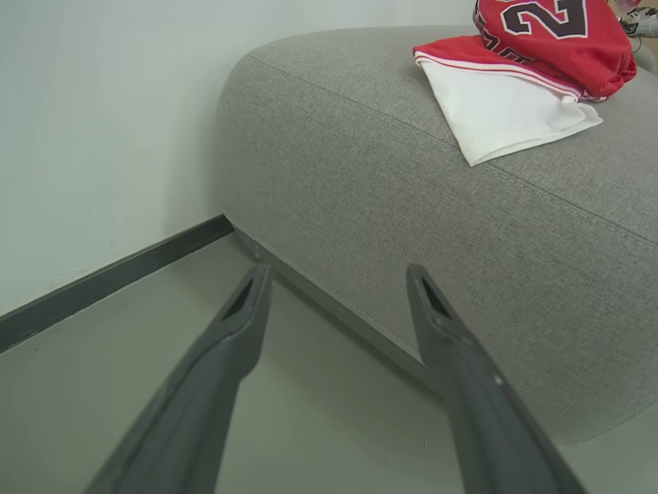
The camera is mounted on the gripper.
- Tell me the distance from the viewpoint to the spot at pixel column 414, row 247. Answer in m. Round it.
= 0.31
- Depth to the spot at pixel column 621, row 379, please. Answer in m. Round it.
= 0.24
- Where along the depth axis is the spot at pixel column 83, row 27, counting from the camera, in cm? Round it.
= 32
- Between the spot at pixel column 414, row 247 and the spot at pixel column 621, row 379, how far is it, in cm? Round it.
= 19
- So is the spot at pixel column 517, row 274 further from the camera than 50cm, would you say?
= nope
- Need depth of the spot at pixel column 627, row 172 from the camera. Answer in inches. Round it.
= 10
